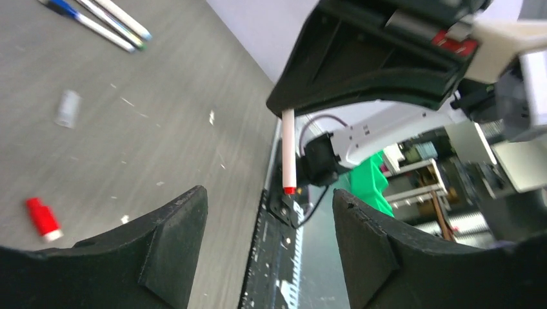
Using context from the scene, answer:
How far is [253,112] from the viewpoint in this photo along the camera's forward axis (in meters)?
0.601

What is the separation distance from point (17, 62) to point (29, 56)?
14mm

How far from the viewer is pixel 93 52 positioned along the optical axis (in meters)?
0.345

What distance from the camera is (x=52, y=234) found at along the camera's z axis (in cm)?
24.0

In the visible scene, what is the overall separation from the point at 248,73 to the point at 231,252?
413mm

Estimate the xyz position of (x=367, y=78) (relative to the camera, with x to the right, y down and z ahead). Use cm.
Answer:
(5.9, -4.9, 17.4)

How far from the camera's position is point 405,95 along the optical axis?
0.622 ft

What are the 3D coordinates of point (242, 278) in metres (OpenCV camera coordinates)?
(-0.045, 0.179, 0.406)

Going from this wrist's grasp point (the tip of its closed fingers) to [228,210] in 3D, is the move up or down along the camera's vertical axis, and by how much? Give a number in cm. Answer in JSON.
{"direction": "down", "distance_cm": 6.7}

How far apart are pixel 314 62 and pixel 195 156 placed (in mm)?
275

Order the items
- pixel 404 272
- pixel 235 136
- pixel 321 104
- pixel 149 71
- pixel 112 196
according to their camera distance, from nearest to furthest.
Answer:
pixel 404 272 < pixel 321 104 < pixel 112 196 < pixel 149 71 < pixel 235 136

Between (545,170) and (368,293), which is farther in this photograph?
(545,170)

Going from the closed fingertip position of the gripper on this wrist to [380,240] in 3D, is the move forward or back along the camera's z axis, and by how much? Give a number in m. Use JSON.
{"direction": "back", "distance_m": 0.070}

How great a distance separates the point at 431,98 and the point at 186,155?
324 millimetres

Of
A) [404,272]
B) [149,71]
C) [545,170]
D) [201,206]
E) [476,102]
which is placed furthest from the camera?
[545,170]

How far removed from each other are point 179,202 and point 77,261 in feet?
0.208

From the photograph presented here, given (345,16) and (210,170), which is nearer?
(345,16)

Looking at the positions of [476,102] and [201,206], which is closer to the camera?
[201,206]

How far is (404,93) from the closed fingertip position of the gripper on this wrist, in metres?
0.116

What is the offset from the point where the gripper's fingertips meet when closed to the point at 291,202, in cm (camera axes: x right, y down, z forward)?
(3.9, 7.7, 42.3)

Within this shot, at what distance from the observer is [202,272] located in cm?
35.5

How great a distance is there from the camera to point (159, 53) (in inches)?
17.22

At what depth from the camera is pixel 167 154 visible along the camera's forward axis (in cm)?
38.1

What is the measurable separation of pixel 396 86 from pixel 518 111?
0.215 feet

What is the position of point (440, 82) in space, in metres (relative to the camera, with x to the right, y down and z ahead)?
(0.094, -0.041, 0.155)

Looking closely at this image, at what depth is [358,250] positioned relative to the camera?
0.099 meters

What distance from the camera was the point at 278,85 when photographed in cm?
20.8
